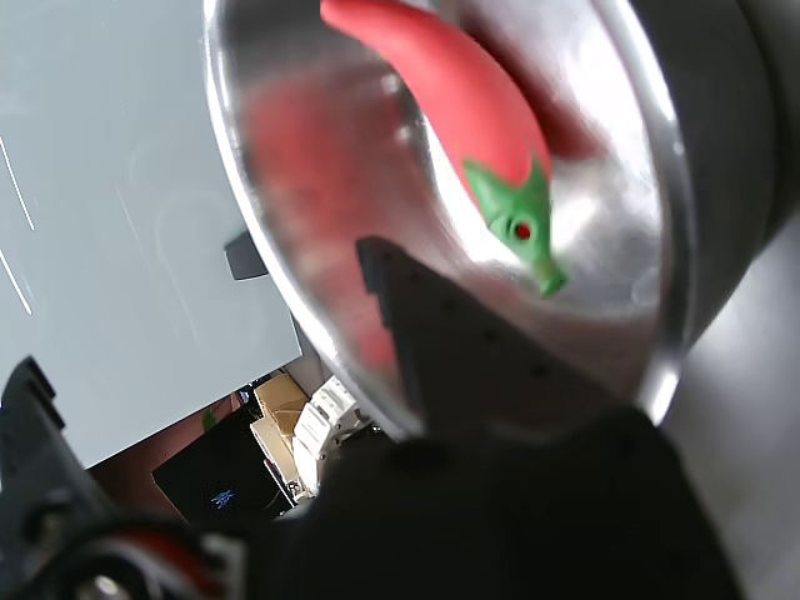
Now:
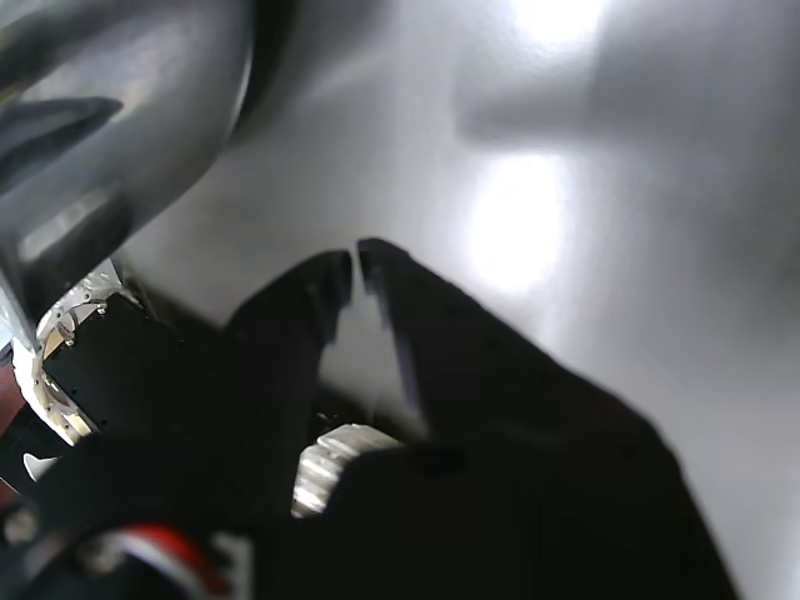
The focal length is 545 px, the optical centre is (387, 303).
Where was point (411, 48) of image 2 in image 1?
out of view
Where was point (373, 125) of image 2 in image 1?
[796, 346]
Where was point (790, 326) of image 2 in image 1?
out of view
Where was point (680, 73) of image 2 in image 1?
out of view
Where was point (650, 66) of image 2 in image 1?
out of view
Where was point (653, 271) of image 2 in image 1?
out of view
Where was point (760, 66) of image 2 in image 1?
out of view
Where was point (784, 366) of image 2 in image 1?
out of view
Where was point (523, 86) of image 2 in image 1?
out of view
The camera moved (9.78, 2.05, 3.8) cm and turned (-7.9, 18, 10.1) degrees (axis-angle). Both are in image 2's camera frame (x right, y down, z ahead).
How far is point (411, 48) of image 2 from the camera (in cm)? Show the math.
Match in image 1: out of view, so can't triangulate
Depth ~ 11.8 cm
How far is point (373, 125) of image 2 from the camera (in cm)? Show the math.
Match in image 1: (796, 346)
Lens distortion: too large to triangulate
Depth ~ 14.3 cm
